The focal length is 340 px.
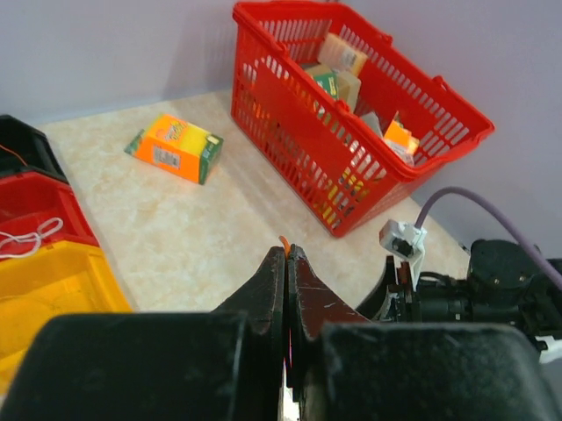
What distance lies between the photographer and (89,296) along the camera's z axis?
462 millimetres

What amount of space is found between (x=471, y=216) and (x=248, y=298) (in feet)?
2.702

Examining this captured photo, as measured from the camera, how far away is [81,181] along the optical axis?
56.7cm

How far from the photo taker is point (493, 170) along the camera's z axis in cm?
71.4

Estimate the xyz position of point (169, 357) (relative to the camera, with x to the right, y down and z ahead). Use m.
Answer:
(-0.011, 0.014, 0.032)

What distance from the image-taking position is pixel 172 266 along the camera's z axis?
531 mm

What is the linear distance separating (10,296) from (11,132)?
25.7 centimetres

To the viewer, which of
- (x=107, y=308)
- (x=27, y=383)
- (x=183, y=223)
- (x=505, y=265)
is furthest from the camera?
(x=183, y=223)

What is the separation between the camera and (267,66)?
1.981 feet

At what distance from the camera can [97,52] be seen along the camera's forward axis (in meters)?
0.598

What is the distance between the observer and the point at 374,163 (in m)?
0.512

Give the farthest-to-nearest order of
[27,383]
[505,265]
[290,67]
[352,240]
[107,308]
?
[352,240]
[290,67]
[107,308]
[505,265]
[27,383]

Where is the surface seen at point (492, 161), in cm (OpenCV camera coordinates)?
(43.2, -10.3, 71.0)

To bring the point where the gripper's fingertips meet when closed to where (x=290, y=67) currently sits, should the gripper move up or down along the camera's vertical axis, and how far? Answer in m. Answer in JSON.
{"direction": "up", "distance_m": 0.249}

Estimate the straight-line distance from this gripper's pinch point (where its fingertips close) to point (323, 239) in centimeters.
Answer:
51.6

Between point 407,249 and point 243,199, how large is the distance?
350 millimetres

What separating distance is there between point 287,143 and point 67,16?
407 mm

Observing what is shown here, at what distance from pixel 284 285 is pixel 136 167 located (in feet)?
1.948

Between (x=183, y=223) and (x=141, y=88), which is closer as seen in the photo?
(x=183, y=223)

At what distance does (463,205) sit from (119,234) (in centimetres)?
72.0

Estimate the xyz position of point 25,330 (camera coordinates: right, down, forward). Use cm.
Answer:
(-32.1, 14.7, 41.7)

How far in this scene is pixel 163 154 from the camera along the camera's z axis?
606mm

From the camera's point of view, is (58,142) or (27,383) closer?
(27,383)

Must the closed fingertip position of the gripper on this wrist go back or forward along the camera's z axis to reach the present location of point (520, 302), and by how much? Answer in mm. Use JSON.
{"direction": "forward", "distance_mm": 211}

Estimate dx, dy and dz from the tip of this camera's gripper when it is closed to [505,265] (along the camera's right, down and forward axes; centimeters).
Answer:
(22.0, 3.5, 19.3)

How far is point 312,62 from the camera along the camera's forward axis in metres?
0.834

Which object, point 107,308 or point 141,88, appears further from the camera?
point 141,88
